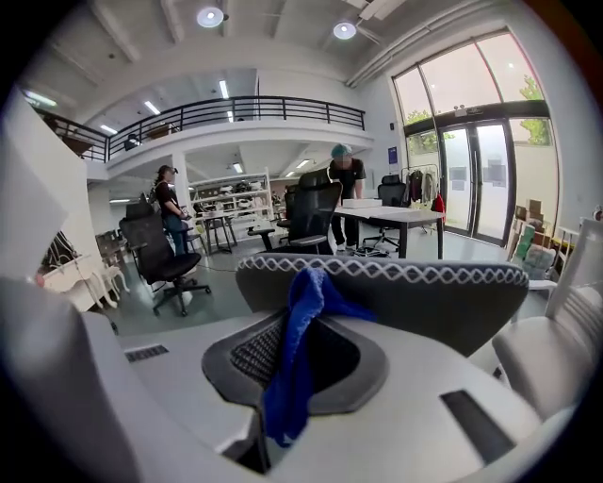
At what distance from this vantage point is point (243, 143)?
9.794 feet

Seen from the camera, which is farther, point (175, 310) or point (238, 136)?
point (238, 136)

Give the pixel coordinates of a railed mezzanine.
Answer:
[236, 108]

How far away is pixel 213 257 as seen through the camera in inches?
100.15

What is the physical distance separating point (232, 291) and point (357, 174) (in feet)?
6.569

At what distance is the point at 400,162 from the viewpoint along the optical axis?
3.180 m

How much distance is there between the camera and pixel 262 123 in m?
2.765

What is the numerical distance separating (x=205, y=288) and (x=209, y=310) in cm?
33.0

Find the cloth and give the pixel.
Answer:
(287,372)

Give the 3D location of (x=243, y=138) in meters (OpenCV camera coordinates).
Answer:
(-1.356, -2.369, 2.808)

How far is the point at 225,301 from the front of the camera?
1319mm

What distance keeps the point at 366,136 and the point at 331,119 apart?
4.006ft

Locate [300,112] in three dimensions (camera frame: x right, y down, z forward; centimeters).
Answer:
(-3.3, -349.3, 318.3)

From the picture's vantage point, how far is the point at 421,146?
267.8 centimetres

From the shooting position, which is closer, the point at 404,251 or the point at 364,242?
the point at 404,251

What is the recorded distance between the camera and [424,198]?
2614 millimetres

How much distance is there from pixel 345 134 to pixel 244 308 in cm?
469.0

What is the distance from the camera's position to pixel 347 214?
3.282ft

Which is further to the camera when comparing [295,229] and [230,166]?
[230,166]
